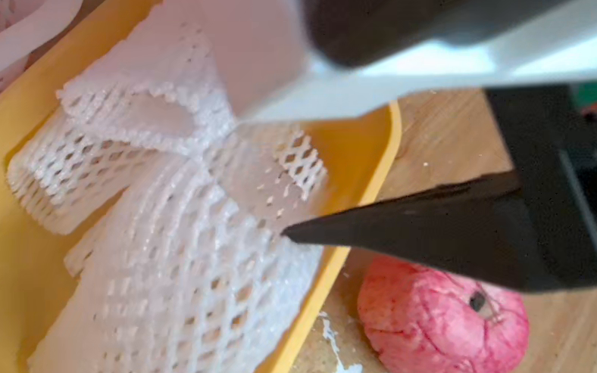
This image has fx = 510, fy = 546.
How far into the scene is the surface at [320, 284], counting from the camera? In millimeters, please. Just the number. 221
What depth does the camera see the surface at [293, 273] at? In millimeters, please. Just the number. 196
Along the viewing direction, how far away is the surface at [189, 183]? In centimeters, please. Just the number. 18.9
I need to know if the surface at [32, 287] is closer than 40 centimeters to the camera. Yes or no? Yes.
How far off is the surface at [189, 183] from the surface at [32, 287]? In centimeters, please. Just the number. 11.1
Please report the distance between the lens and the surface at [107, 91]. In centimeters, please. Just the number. 18.8
